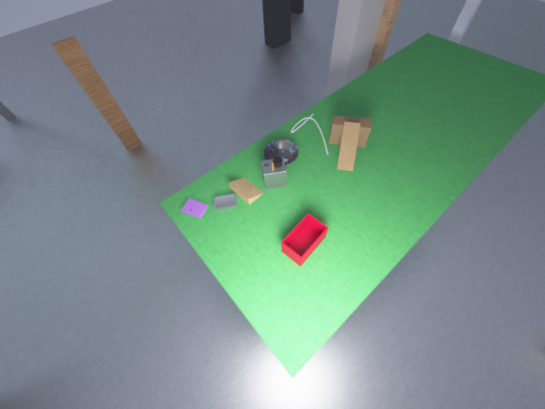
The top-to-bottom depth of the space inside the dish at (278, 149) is 29 millimetres.
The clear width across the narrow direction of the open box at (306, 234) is 63 millimetres.
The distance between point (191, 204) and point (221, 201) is 96 millimetres.
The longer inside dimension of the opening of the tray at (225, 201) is 63 millimetres.
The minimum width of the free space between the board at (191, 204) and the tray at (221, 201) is 22 millimetres.
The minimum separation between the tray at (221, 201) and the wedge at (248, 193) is 8 millimetres.
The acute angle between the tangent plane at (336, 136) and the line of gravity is 0°.
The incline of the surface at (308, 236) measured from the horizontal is 0°.
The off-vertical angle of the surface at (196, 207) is 90°.
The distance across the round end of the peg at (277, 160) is 30 millimetres.
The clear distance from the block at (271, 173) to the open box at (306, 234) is 157 millimetres.
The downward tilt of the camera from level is 57°.
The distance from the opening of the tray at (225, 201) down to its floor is 8 millimetres.
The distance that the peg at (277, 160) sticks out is 18 millimetres.
